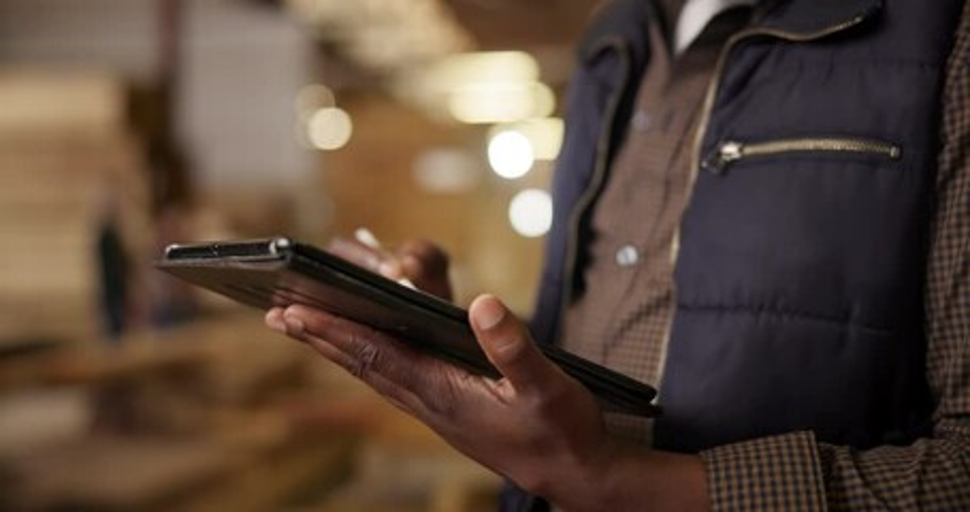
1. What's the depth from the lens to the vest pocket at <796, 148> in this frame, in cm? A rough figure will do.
99 centimeters
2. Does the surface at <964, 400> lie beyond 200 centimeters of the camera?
no
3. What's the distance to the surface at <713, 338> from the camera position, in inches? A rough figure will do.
39 inches
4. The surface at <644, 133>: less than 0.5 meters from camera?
no
